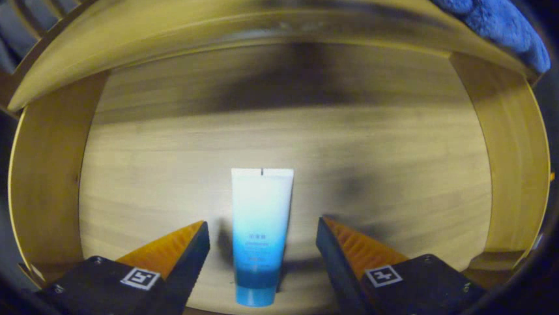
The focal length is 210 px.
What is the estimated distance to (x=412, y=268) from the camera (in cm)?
7.1

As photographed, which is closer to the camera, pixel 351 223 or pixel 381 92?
pixel 351 223

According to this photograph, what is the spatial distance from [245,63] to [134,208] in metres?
0.201

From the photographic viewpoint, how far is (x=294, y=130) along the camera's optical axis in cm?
18.3

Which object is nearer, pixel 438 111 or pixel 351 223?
pixel 351 223

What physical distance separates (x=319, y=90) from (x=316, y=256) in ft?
0.556

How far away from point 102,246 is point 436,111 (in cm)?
39.5

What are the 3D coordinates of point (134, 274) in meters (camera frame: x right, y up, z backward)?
(-0.061, -0.061, -0.063)

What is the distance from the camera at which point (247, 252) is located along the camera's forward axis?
0.432ft

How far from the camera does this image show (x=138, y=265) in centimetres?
7.5

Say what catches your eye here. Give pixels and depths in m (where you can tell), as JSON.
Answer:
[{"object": "tube", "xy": [260, 229], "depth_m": 0.136}, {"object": "drawer", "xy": [52, 176]}]

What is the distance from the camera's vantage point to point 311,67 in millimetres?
200

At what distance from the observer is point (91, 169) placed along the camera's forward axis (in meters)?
0.170

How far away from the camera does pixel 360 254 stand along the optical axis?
0.321ft

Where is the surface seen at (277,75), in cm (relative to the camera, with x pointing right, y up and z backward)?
(-0.1, 9.2, -19.8)

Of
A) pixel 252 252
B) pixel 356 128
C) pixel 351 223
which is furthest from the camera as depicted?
pixel 356 128

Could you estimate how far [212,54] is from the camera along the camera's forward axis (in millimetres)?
207

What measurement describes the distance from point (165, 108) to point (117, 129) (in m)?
0.066
